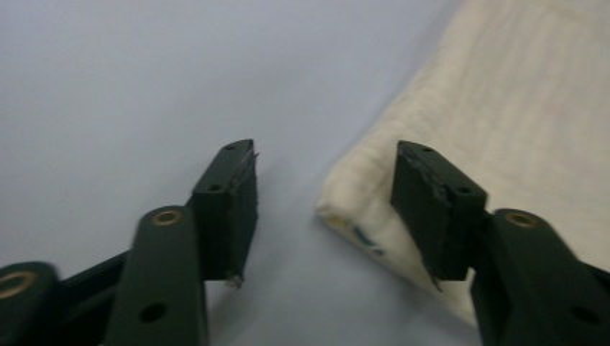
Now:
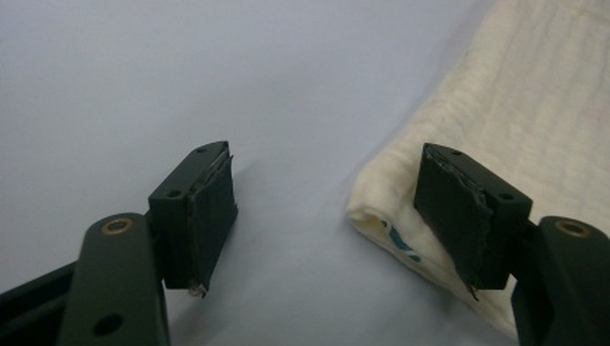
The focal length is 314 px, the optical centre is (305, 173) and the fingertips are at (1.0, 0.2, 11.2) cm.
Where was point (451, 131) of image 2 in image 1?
[418, 128]
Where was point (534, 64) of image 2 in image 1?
[503, 58]
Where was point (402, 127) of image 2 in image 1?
[372, 124]
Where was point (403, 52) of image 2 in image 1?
[378, 50]
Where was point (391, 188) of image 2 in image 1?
[359, 184]
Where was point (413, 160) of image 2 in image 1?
[383, 156]
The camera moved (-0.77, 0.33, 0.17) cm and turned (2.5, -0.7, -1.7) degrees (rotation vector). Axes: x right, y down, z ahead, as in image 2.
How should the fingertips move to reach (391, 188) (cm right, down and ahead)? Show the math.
Match in image 1: (359, 184)
Lens distortion: small
With the camera's turn undone = (359, 184) rotated by (-2.5, 0.7, 1.7) degrees = (363, 199)
Parallax in x = 363 - 391 = -28 px
Pixels from centre = 363 - 305 = 58 px
Depth = (focal length * move right - pixels from centre * move ahead) / parallax = (314 * (-0.77) - 58 * 0.17) / (-28) = (-241.78 - 9.86) / (-28) = -251.64 / (-28) = 9.0 cm
Right of the camera = (x - centre x) * depth / focal length = (391 - 305) * 9.0 / 314 = 2.5 cm
Down from the camera = (y - centre y) * depth / focal length = (188 - 173) * 9.0 / 314 = 0.4 cm
From the fingertips = (right, down, depth) - fingertips = (2.5, 0.4, 9.0) - (1.0, 0.2, 11.2) = (1.5, 0.2, -2.2) cm
Between the fingers? yes
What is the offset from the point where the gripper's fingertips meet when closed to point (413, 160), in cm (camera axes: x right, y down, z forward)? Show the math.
Match in image 1: (383, 156)
Lens distortion: small
With the camera's turn undone = (383, 156) rotated by (-2.5, 0.7, 1.7) degrees = (387, 172)
Parallax in x = 387 - 413 = -26 px
Pixels from centre = 387 - 305 = 82 px
Depth = (focal length * move right - pixels from centre * move ahead) / parallax = (314 * (-0.77) - 82 * 0.17) / (-26) = (-241.78 - 13.94) / (-26) = -255.72 / (-26) = 9.8 cm
Right of the camera = (x - centre x) * depth / focal length = (413 - 305) * 9.8 / 314 = 3.4 cm
Down from the camera = (y - centre y) * depth / focal length = (160 - 173) * 9.8 / 314 = -0.4 cm
From the fingertips = (right, down, depth) - fingertips = (3.4, -0.4, 9.8) - (1.0, 0.2, 11.2) = (2.4, -0.6, -1.4) cm
Between the fingers? maybe
